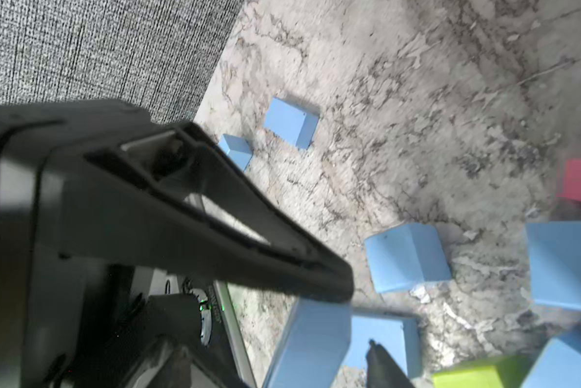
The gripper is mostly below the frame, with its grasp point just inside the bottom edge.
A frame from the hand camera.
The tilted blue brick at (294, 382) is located 0.9 cm from the end effector's fingertips.
